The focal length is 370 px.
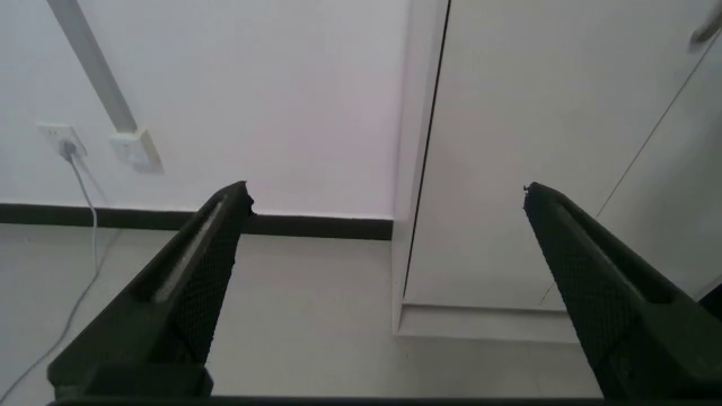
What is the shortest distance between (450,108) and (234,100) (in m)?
0.379

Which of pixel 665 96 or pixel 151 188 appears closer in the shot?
pixel 665 96

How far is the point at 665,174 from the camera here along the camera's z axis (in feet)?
1.173

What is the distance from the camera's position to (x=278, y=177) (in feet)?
2.177

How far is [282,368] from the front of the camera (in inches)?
22.97

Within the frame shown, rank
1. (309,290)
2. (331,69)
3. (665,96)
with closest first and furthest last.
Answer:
(665,96)
(331,69)
(309,290)

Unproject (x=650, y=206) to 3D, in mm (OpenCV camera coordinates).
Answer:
(312, -2, 386)

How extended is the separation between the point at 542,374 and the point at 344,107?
53.6 centimetres

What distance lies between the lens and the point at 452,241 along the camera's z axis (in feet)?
1.440

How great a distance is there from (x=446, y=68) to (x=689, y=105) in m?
0.218

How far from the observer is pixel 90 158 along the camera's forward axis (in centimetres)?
64.8

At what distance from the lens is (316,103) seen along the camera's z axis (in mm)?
564

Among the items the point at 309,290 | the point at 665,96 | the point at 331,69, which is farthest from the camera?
the point at 309,290

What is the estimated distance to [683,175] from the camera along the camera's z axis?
0.359 meters

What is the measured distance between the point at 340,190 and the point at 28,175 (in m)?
0.588

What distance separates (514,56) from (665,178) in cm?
21.9

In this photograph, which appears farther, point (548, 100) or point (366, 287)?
point (366, 287)

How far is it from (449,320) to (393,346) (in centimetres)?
10.7

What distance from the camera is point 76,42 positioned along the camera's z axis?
506 mm

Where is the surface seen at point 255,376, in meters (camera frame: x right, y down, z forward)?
(-0.163, 0.264, 0.573)

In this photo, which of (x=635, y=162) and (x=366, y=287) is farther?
(x=366, y=287)

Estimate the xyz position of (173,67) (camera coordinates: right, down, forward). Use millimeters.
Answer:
(-275, -209, 536)

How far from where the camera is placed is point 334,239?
0.754 m
